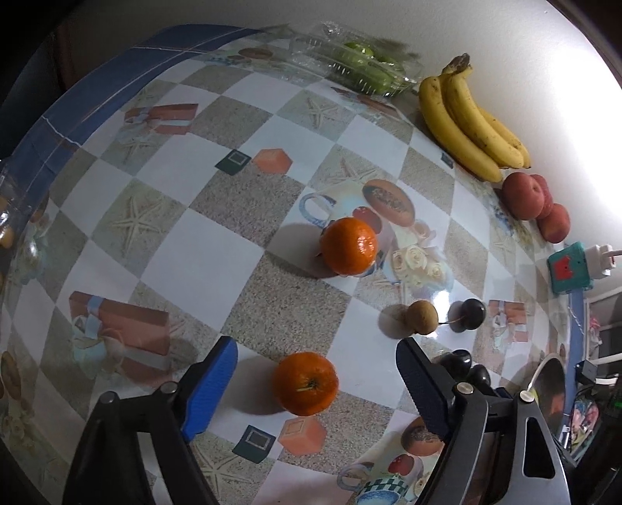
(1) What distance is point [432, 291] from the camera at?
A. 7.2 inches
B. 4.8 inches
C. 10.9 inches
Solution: A.
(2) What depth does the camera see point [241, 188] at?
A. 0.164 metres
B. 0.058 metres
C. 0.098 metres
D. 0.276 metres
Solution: A.
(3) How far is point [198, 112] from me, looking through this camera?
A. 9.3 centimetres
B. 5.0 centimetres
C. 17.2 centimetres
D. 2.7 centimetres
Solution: C.
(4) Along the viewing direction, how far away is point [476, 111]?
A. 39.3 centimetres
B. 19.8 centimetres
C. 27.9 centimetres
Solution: B.
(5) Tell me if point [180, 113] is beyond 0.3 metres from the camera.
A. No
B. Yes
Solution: A.
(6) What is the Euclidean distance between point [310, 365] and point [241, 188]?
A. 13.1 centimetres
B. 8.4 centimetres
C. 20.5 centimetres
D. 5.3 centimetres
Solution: A.
